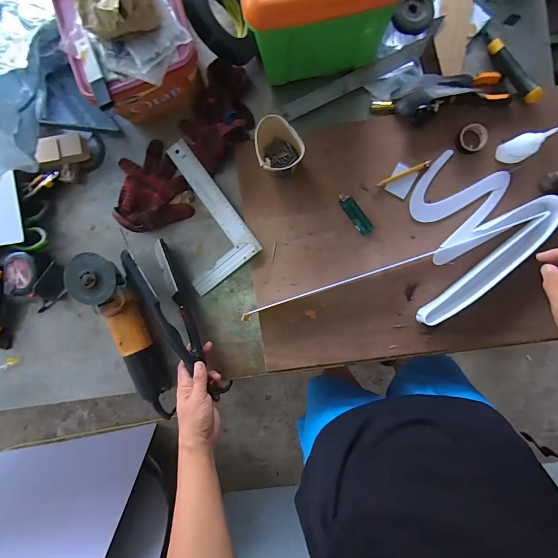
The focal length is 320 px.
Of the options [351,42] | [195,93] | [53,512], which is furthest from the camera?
[53,512]

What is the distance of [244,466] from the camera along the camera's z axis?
54.32 inches

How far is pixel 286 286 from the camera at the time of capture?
0.59 metres

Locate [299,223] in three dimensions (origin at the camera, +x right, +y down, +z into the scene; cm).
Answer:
(3.6, -9.7, 57.3)

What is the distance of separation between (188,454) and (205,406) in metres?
0.07

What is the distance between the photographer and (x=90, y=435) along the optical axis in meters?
1.46

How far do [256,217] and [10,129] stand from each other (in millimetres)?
366

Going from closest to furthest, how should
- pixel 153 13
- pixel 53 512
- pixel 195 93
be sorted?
pixel 153 13 → pixel 195 93 → pixel 53 512

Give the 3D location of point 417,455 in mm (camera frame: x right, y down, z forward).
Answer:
(180, 229, 420)

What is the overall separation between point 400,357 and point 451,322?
0.11 metres

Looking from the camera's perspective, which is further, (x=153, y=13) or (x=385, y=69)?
(x=385, y=69)

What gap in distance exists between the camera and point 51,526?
56.79 inches

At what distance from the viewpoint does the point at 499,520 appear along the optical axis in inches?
11.35

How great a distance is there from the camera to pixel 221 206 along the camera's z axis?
0.58m

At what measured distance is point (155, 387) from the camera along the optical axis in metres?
0.58

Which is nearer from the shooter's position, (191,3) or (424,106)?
(191,3)

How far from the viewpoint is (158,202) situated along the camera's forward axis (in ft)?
1.99

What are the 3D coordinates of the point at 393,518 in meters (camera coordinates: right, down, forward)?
(0.111, 0.232, 0.314)

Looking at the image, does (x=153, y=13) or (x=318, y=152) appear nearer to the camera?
(x=153, y=13)

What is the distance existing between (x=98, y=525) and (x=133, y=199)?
175.8 centimetres

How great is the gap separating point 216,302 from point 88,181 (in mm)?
340

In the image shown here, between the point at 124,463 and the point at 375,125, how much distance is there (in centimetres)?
188.2

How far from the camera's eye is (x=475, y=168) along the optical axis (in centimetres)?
55.9
